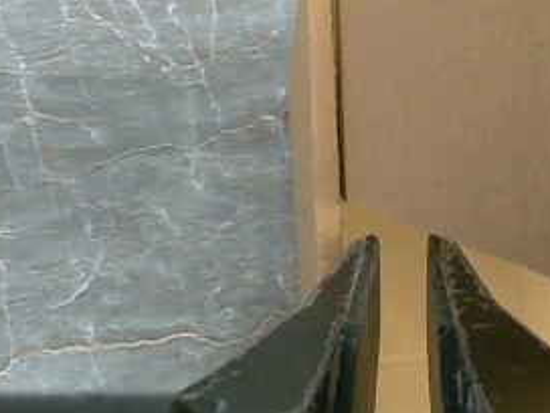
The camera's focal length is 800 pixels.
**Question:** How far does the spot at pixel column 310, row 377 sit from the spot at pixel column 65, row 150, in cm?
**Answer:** 14.7

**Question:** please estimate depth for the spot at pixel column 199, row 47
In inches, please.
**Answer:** 9.1

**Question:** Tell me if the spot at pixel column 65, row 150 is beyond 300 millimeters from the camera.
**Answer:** No.

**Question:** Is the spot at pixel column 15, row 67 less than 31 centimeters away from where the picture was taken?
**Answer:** Yes.

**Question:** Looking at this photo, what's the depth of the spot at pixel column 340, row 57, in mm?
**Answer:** 176

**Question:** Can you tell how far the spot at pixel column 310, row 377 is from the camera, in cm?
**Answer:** 8.6

